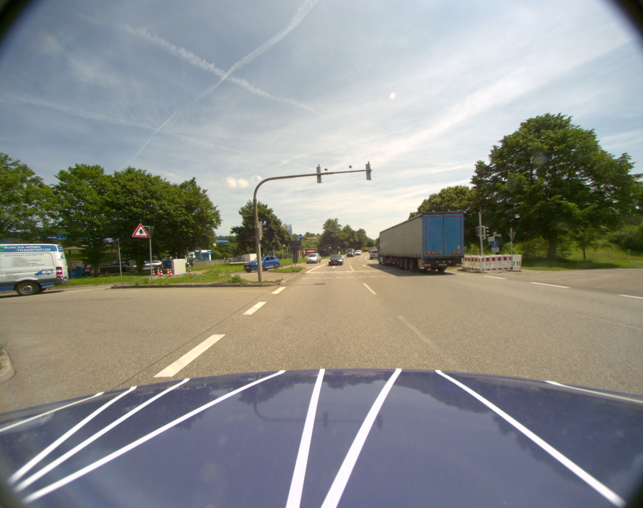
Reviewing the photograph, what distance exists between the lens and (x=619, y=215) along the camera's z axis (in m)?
19.4

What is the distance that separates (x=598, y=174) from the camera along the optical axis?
18.1 meters

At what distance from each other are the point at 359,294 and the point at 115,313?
8274 millimetres

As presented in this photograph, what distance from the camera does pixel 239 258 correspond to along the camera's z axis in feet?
244

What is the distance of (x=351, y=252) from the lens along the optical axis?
2658 inches

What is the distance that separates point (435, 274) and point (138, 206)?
27567 mm

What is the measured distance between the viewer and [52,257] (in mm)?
11852

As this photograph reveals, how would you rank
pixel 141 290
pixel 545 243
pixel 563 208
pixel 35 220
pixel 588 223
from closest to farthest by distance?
pixel 141 290 < pixel 588 223 < pixel 563 208 < pixel 35 220 < pixel 545 243

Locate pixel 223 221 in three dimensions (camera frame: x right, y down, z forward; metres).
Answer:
(-13.17, -4.67, 30.03)

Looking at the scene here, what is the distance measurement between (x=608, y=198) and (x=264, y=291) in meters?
29.0

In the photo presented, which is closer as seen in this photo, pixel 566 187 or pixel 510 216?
pixel 566 187

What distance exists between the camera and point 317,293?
31.3ft

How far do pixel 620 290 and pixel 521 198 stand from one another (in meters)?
14.0

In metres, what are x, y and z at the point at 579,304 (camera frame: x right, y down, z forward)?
(7.55, 1.40, 6.64)

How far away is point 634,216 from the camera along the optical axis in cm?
1717

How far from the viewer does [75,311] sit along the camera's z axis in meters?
7.70

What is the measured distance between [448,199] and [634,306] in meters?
24.9

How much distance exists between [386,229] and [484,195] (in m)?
10.4

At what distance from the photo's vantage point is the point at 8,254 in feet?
35.8

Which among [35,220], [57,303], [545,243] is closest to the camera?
[57,303]

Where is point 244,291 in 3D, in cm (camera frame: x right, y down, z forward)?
(-356, 160, 1029)

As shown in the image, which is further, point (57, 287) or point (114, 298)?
point (57, 287)

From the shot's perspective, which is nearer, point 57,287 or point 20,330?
point 20,330
